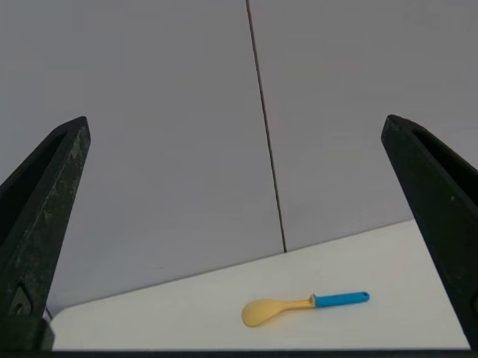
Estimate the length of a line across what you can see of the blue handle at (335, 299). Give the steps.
Real size ≈ 7.5 cm
Edge pixels: (314, 301), (369, 298)
Size in the image = sqrt((369 - 314)^2 + (301 - 298)^2) = 55 px
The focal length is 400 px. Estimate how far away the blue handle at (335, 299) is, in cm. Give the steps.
Depth = focal length * real size / size in the image = 400 * 7.5 / 55 = 54.5 cm
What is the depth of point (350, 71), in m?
0.542
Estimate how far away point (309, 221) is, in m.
0.645
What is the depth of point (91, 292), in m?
0.653
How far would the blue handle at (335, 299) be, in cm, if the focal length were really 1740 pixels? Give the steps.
Depth = focal length * real size / size in the image = 1740 * 7.5 / 55 = 237.3 cm
